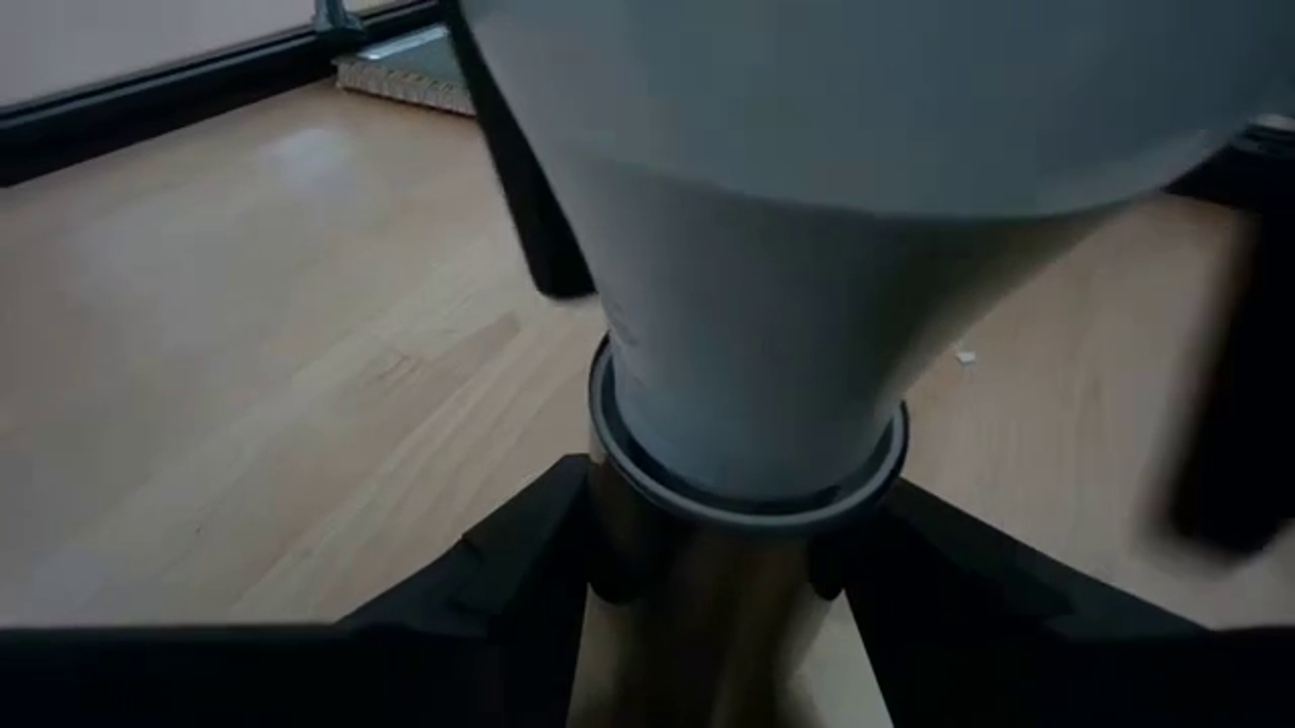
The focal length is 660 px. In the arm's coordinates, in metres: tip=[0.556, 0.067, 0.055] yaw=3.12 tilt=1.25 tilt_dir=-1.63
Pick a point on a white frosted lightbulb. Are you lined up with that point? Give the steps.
White frosted lightbulb: at (749, 302)
Spot straight below the gripper: (678, 620)
Offset right in the image ≈ -0.009 m (measured parallel to the ground, though from here the point appears right of the landing spot)
Offset up in the image ≈ -0.031 m (measured parallel to the ground, though from here the point appears above the landing spot)
Image right, in the arm's axes = (cos(yaw), sin(yaw)) = (cos(3.12), sin(3.12)) = (-1.000, 0.022)
Image up, in the arm's axes = (-sin(yaw), cos(yaw)) = (-0.022, -1.000)
Move = offset right × image right + offset up × image up = -0.009 × (-1.000, 0.022) + (-0.031) × (-0.022, -1.000) = (0.010, 0.031) m
New position = tip + move = (0.556, 0.067) + (0.010, 0.031) = (0.566, 0.098) m
Length of the move = √(0.010² + 0.031²) = 0.033 m
Lined up (within 0.02 m)? 0.033 ≥ 0.02, so no
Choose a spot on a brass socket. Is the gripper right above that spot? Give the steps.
Brass socket: at (701, 595)
Spot straight below the gripper: (678, 620)
Offset right in the image ≈ -0.005 m (measured parallel to the ground, though from here the point appears right of the landing spot)
Offset up in the image ≈ -0.026 m (measured parallel to the ground, though from here the point appears above the landing spot)
Image right, in the arm's axes = (cos(yaw), sin(yaw)) = (cos(3.12), sin(3.12)) = (-1.000, 0.022)
Image up, in the arm's axes = (-sin(yaw), cos(yaw)) = (-0.022, -1.000)
Move = offset right × image right + offset up × image up = -0.005 × (-1.000, 0.022) + (-0.026) × (-0.022, -1.000) = (0.006, 0.026) m
New position = tip + move = (0.556, 0.067) + (0.006, 0.026) = (0.562, 0.093) m
Length of the move = √(0.006² + 0.026²) = 0.027 m
Lined up (within 0.02 m)? 0.027 ≥ 0.02, so no
